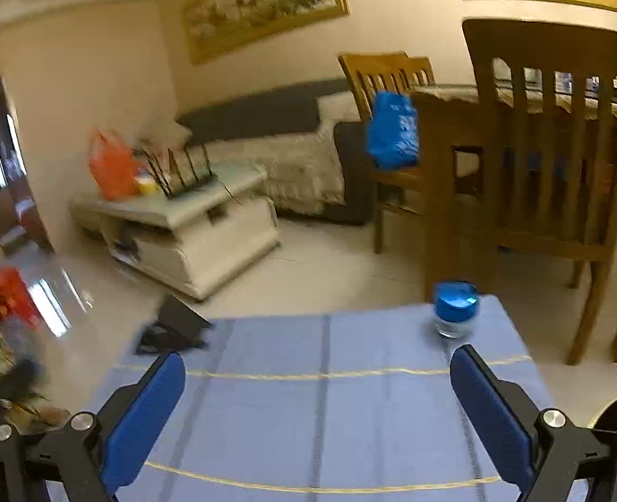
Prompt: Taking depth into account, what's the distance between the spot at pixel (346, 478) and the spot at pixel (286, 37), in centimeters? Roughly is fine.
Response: 290

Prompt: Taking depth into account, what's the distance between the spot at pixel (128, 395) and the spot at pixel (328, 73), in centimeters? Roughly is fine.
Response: 267

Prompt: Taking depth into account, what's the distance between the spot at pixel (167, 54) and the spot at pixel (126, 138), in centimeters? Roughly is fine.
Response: 115

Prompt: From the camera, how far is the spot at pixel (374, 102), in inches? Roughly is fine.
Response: 48

